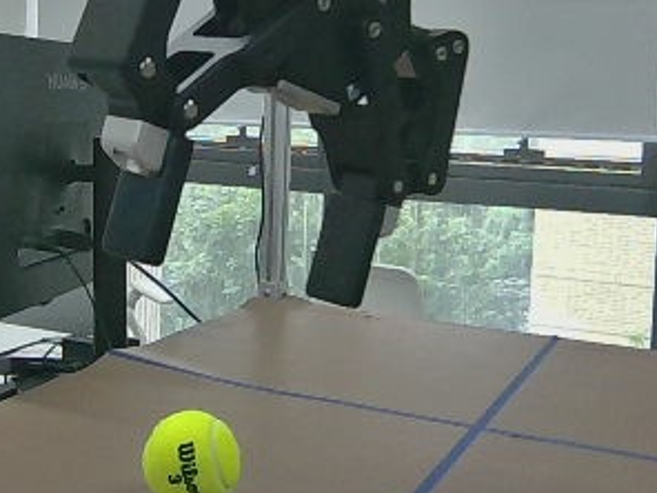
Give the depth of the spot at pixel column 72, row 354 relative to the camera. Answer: 1426 mm
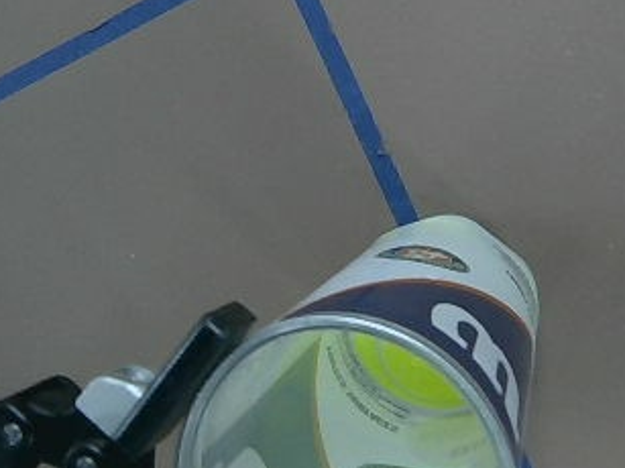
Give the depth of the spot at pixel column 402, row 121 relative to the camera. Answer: 400 mm
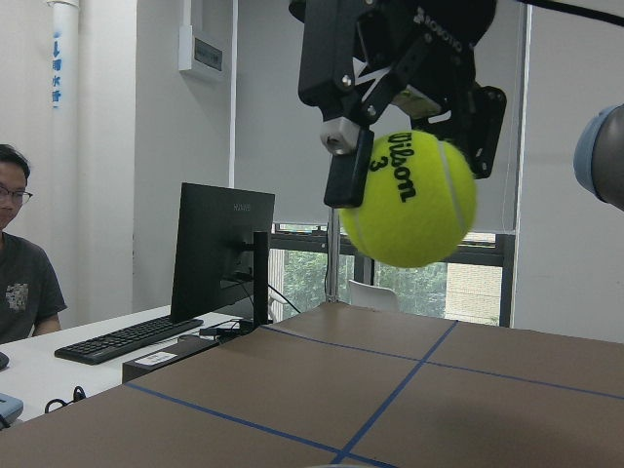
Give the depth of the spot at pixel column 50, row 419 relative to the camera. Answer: 619 mm
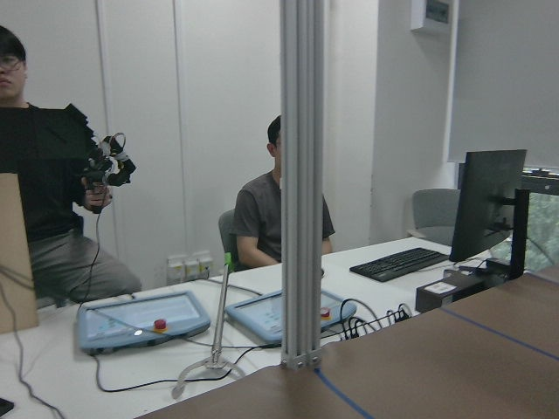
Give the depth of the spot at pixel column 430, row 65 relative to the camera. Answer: 2696 mm
